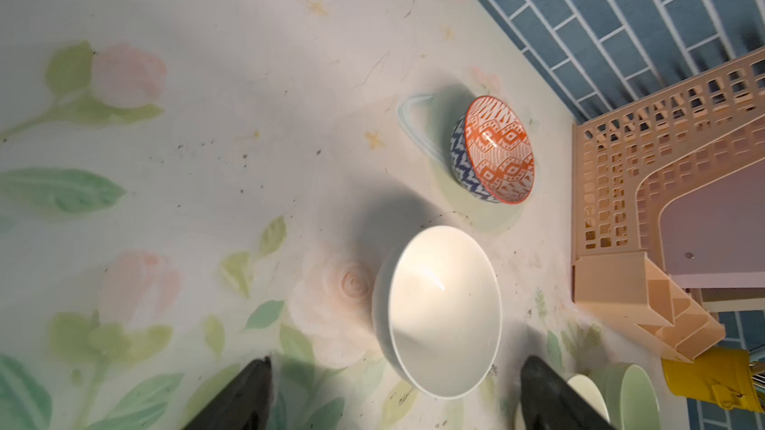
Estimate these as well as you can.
### By how much should the gripper move forward to bring its tips level with the white bowl at pixel [436, 298]?
155 millimeters

### Estimate the left/right move needed to align the gripper with the white bowl at pixel [436, 298].
40 millimeters right

